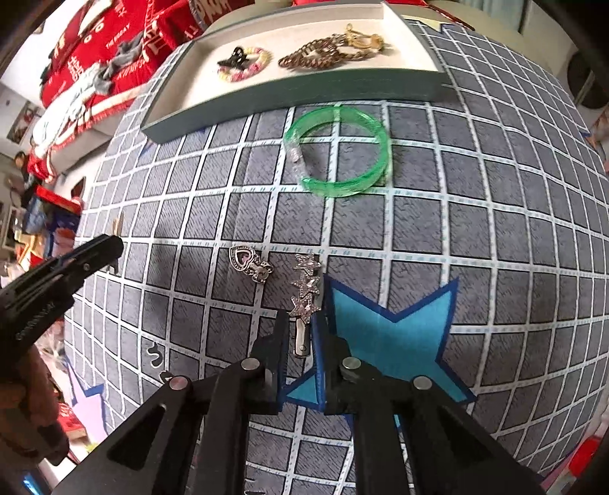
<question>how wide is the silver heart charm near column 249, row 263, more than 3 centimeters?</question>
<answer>No.</answer>
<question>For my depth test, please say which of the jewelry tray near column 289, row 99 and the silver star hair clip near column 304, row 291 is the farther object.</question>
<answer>jewelry tray</answer>
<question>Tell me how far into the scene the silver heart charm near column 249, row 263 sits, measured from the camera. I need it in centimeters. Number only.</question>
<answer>15.5</answer>
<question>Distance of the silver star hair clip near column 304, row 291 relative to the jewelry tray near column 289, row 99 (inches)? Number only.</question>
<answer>6.2</answer>
